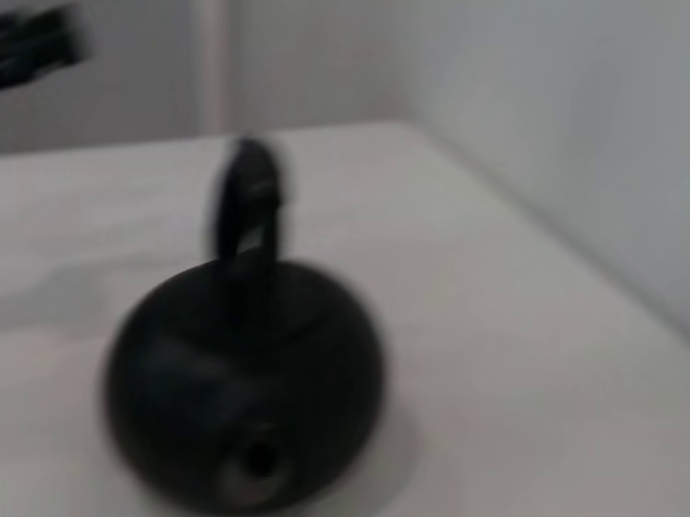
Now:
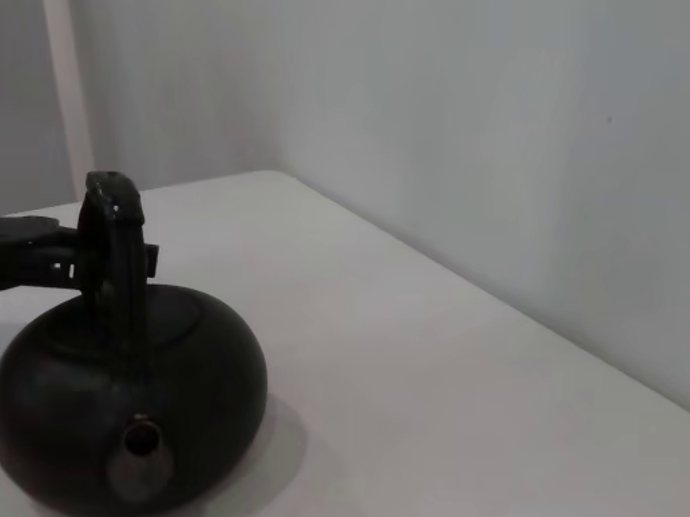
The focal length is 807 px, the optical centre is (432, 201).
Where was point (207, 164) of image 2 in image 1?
[337, 105]
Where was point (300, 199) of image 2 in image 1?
[430, 160]
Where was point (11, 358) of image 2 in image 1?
[133, 324]
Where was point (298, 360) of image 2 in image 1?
[418, 348]
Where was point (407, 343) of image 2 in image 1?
[535, 348]
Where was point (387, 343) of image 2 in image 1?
[513, 344]
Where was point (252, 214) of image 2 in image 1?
[380, 170]
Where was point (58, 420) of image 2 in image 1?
[174, 404]
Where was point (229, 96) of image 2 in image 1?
[369, 39]
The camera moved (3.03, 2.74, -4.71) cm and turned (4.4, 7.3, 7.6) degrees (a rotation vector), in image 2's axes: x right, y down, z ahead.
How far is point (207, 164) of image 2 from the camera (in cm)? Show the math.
Match in image 1: (337, 105)
Lens distortion: small
Corrected for the turn = (337, 105) rotated by (-4.4, -7.3, -7.6) degrees = (224, 186)
Parallax in y = 186 - 164 = 22 px
Pixels from centre = 186 - 201 = -15 px
Depth = (focal length * move down - pixels from centre * move ahead) / parallax = (807 * 2.74 - (-15) * (-4.71)) / 22 = (2211.18 - 70.65) / 22 = 2140.53 / 22 = 97.3 cm
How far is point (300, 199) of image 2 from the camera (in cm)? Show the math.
Match in image 1: (430, 160)
Lens distortion: small
Corrected for the turn = (430, 160) rotated by (-4.4, -7.3, -7.6) degrees = (326, 229)
Parallax in y = 229 - 199 = 30 px
Pixels from centre = 229 - 201 = 28 px
Depth = (focal length * move down - pixels from centre * move ahead) / parallax = (807 * 2.74 - 28 * (-4.71)) / 30 = (2211.18 - (-131.88)) / 30 = 2343.06 / 30 = 78.1 cm
